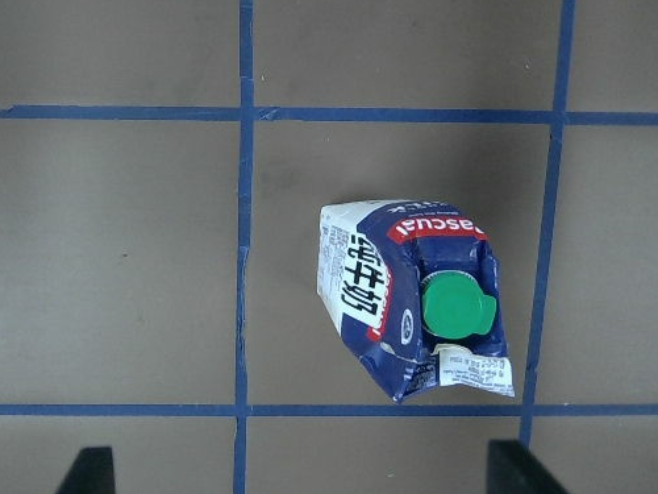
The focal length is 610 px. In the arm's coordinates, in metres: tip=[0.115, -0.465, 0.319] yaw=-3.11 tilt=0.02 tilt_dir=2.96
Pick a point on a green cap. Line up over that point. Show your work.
Green cap: at (457, 308)
Spot straight below the gripper: (260, 262)
Gap right in the image ~ 0.088 m
Gap up in the image ~ 0.007 m (as if seen from straight overhead; perspective puts the point's pixel below the landing spot)
Image right, in the arm's axes = (cos(yaw), sin(yaw)) = (cos(-3.11), sin(-3.11)) = (-1.000, -0.032)
Image up, in the arm's axes = (-sin(yaw), cos(yaw)) = (0.032, -1.000)
Move = gap right * image right + gap up * image up = 0.088 * (-1.000, -0.032) + 0.007 * (0.032, -1.000) = (-0.088, -0.010) m
Goal = tip + move = (0.115, -0.465) + (-0.088, -0.010) = (0.027, -0.475) m
Length of the move = sqrt((-0.088)**2 + (-0.010)**2) = 0.089 m
Lined up already (within 0.02 m)? 0.089 >= 0.02, so no
